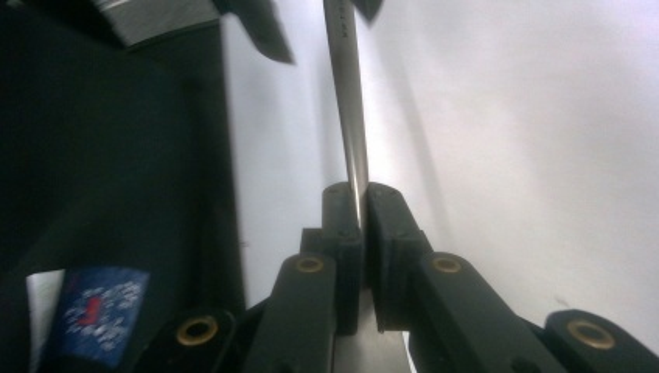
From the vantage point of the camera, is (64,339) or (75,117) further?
(75,117)

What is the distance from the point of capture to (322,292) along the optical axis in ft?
0.202

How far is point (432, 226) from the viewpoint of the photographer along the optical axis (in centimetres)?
14.7

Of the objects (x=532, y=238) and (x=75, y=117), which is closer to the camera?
(x=532, y=238)

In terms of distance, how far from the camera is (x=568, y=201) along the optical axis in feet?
0.457

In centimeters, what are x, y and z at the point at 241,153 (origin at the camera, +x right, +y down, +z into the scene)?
(-4.5, -1.7, 17.6)

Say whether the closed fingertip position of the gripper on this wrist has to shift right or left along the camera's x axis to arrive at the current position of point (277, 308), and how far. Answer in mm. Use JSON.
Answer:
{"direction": "left", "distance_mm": 18}

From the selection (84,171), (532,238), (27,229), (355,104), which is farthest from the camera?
(84,171)

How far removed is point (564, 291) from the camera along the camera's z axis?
5.16 inches

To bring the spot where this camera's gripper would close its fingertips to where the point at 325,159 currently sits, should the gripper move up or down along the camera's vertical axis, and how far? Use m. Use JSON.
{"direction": "up", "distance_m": 0.020}

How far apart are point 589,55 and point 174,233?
0.228 meters

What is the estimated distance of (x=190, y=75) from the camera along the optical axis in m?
0.274

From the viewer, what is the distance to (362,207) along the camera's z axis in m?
0.103

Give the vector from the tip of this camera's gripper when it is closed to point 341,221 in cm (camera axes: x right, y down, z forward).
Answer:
(-0.6, 0.2, -2.6)

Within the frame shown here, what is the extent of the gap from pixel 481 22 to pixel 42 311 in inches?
9.83

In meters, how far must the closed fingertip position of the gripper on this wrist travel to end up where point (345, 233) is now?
0.033

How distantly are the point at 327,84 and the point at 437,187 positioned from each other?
7.7 cm

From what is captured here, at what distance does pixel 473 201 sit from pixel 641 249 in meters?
0.063

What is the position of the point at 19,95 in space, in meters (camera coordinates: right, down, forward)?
(-0.177, -0.052, 0.192)

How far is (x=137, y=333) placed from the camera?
0.180 meters

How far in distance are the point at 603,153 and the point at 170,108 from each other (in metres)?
0.241

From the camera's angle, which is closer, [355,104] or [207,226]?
[355,104]

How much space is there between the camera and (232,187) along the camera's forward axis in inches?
7.12

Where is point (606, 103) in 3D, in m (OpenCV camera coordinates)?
(0.121, -0.036, 0.146)

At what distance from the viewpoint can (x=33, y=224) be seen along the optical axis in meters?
0.169

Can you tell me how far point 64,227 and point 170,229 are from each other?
0.049m

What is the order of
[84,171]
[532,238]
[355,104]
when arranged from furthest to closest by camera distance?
[84,171] > [532,238] > [355,104]
